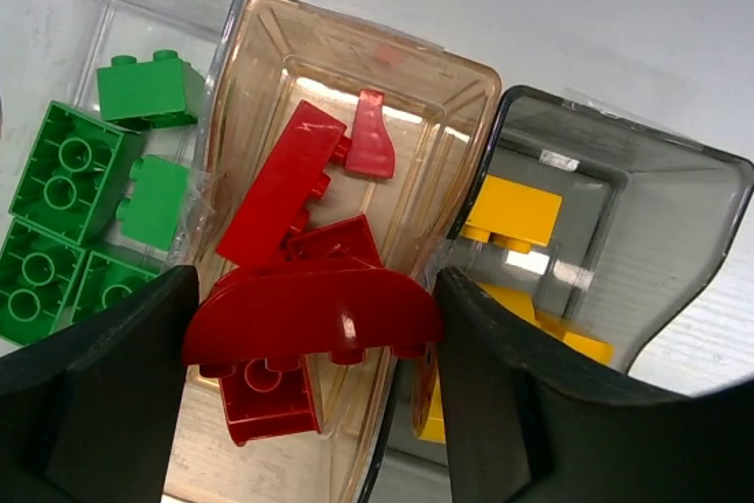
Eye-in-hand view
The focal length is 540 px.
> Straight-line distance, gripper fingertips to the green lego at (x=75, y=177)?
115 mm
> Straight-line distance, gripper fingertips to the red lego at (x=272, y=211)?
48 mm
